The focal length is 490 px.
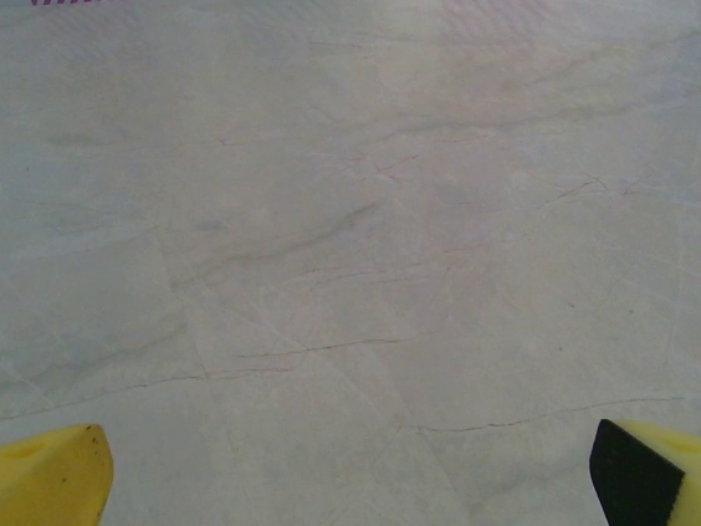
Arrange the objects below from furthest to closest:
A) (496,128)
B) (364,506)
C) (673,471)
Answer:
(496,128) > (364,506) > (673,471)

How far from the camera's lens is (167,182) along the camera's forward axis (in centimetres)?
24.2

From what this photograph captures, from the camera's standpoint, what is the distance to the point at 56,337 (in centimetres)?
18.8

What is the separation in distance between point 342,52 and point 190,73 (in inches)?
3.82

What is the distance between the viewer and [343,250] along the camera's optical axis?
206mm

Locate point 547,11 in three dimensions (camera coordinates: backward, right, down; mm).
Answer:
(-324, 131, -167)

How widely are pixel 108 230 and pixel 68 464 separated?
16.5cm

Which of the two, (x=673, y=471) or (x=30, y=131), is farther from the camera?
(x=30, y=131)

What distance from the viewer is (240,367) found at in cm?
17.4

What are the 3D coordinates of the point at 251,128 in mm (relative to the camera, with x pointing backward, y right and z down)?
(-265, -54, -73)

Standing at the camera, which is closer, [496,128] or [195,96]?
[496,128]

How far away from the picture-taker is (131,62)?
1.056 ft

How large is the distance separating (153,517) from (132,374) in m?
0.052

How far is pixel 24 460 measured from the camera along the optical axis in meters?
0.074

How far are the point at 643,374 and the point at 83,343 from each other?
201 mm

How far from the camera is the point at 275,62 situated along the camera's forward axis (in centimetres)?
30.7

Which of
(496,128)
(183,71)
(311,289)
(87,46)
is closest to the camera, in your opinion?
(311,289)

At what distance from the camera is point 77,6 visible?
387mm

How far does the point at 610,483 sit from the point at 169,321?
15.6 cm

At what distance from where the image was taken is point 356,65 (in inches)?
11.75

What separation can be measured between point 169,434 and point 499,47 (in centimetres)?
27.9

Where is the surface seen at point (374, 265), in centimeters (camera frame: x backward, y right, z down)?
(-20.0, 1.0, 0.1)

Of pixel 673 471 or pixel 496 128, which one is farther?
pixel 496 128
